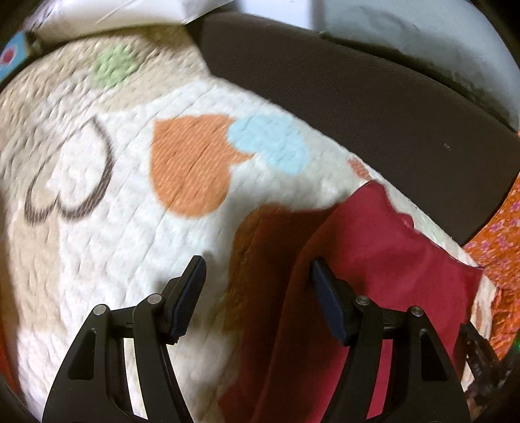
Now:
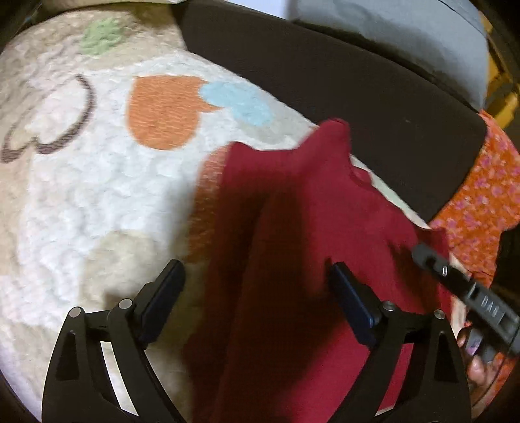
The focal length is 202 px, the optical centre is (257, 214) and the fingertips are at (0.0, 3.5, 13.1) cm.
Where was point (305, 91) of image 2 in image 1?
[340, 117]
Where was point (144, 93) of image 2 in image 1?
[166, 144]
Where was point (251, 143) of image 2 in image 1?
[286, 199]
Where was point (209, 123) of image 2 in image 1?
[240, 178]
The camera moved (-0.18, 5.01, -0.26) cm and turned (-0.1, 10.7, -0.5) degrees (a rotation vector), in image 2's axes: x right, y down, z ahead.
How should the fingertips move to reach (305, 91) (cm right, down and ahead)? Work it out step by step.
In image 1: (340, 117)
Lens distortion: too large to triangulate
Depth ≈ 24.6 cm
Right of the camera ≈ 6.9 cm
Down from the camera ≈ -17.6 cm
Offset = (right, down, depth) − fingertips = (6.9, -17.6, 24.6) − (0.0, 3.5, 13.1) = (6.9, -21.1, 11.5) cm
Between the fingers? no
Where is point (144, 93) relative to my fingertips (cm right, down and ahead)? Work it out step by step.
In image 1: (166, 144)
Lens distortion: too large to triangulate
Depth ≈ 14.2 cm
Right of the camera ≈ -10.5 cm
Down from the camera ≈ -11.3 cm
Offset = (right, down, depth) − fingertips = (-10.5, -11.3, 14.2) − (0.0, 3.5, 13.1) = (-10.5, -14.8, 1.1) cm
Between the fingers? no
